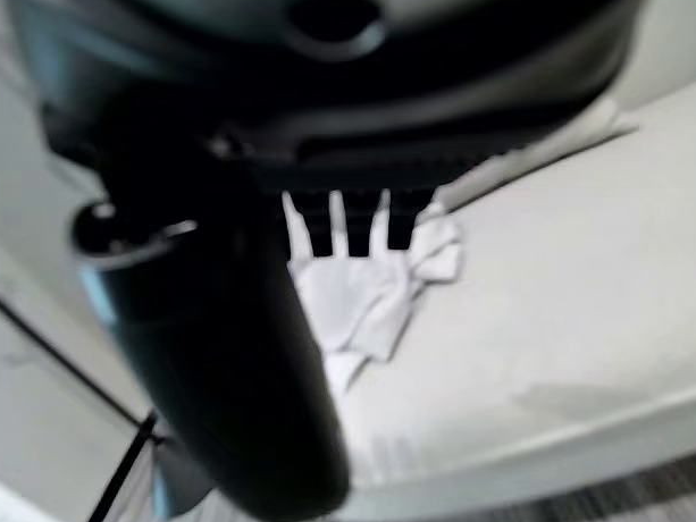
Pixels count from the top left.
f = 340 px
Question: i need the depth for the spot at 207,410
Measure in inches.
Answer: 2.4 inches

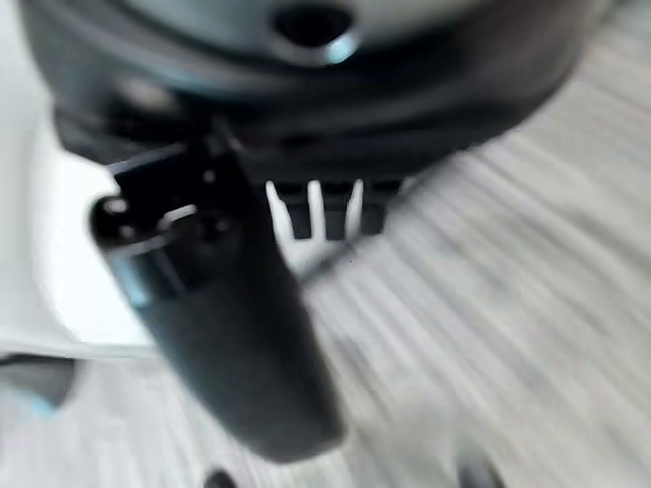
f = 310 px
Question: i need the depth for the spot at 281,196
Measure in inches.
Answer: 4.6 inches

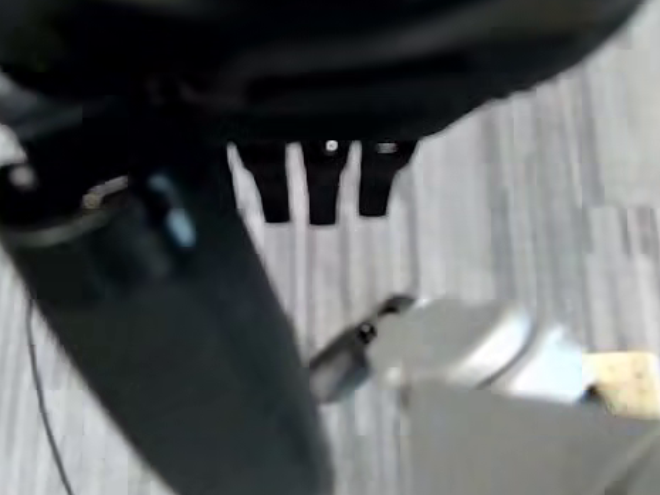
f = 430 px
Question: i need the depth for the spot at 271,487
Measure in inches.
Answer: 3.5 inches

